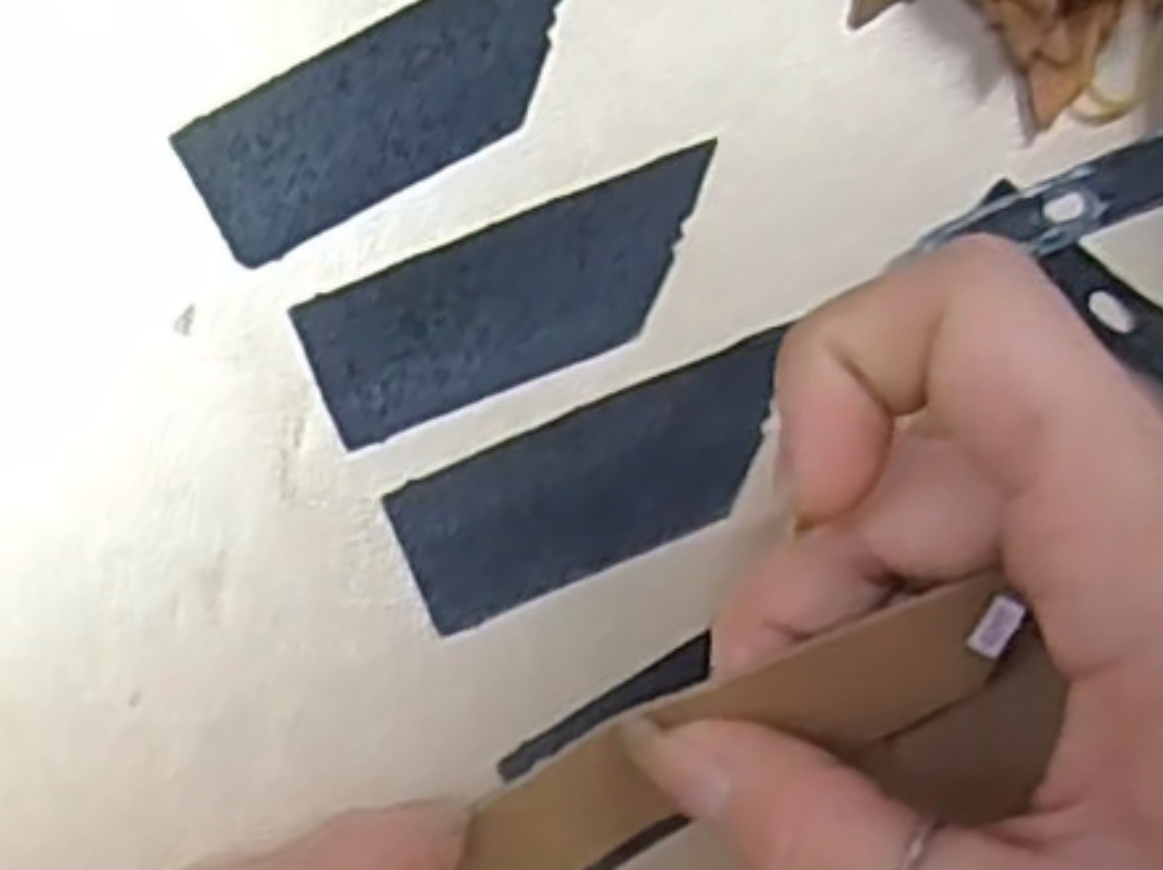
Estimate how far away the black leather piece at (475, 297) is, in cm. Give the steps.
Edges: (295, 330), (711, 161)
Actual size: about 6.5 cm
Size in pixels = sqrt((711 - 295)^2 + (330 - 161)^2) = 449 px
Focal length: about 1580 px
Depth = focal length * actual size / size in pixels = 1580 * 6.5 / 449 = 22.9 cm
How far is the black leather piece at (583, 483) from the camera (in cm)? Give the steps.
Edges: (409, 566), (767, 411)
Actual size: about 5.7 cm
Size in pixels = sqrt((767 - 409)^2 + (566 - 411)^2) = 390 px
Depth = focal length * actual size / size in pixels = 1580 * 5.7 / 390 = 23.1 cm
